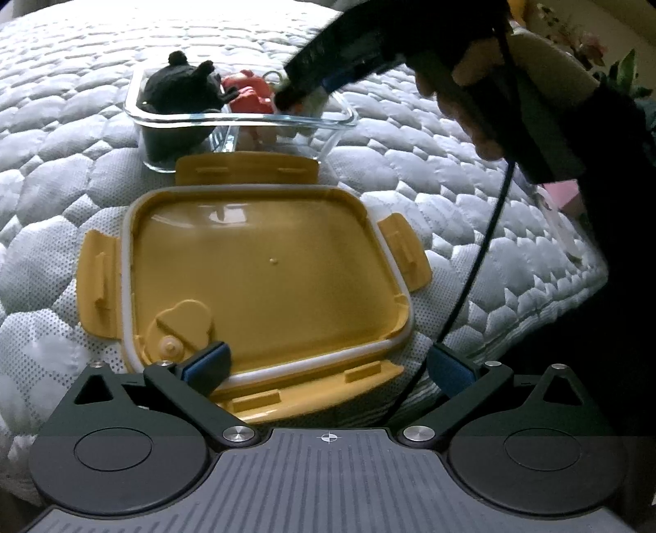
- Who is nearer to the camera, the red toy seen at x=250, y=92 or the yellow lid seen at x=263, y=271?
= yellow lid
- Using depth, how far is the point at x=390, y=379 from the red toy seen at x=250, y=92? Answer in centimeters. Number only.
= 23.5
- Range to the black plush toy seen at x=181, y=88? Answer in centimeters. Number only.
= 17.1
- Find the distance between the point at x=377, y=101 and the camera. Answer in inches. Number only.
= 16.3
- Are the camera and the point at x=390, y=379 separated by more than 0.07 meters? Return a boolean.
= true
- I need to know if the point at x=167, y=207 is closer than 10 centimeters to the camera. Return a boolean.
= false
